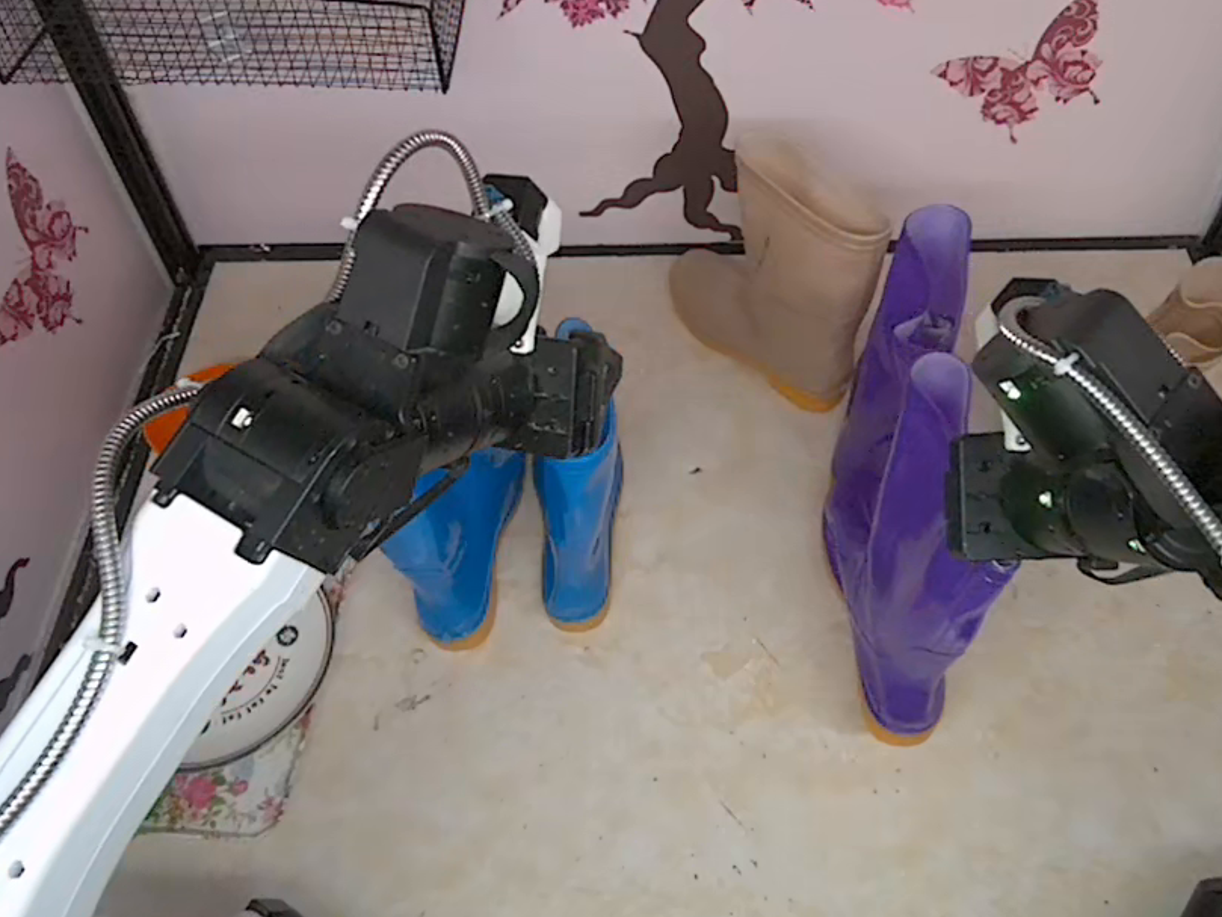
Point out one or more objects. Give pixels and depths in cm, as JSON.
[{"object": "black wire basket", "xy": [204, 3], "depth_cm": 123.6}]
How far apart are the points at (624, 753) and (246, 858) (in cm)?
29.2
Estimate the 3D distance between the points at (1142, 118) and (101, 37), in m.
1.07
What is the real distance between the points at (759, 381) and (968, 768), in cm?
40.8
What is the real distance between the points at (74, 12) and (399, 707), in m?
0.69
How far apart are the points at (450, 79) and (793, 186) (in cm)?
30.2
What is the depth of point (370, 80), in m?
0.90
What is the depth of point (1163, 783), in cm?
86.2
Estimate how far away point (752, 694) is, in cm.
90.8
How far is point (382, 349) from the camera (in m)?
0.47
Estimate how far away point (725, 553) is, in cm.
98.6
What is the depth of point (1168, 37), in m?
1.10
